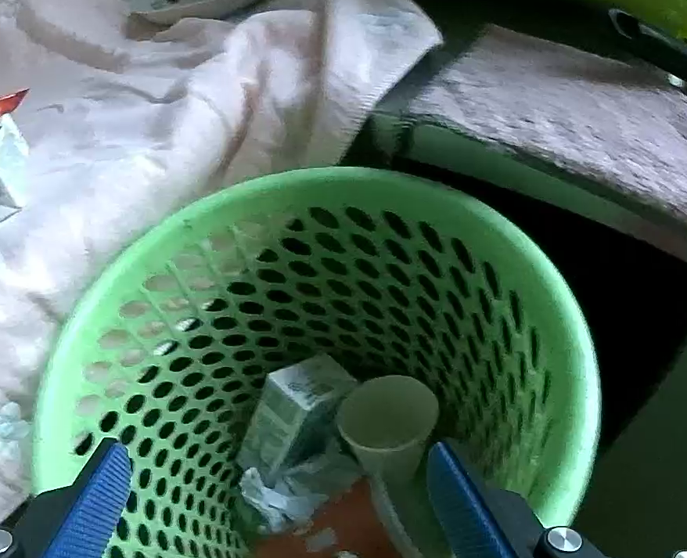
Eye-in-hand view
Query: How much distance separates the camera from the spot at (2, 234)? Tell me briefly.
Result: Maybe 0.25 m.
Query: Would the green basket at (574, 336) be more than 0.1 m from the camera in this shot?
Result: yes
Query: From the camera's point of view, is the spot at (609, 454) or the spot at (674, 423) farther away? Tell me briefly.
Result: The spot at (609, 454) is further.
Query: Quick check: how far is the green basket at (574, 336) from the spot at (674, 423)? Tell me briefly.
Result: I'd say 0.18 m.
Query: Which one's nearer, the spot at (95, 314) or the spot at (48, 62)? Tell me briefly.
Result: I'd say the spot at (95, 314).
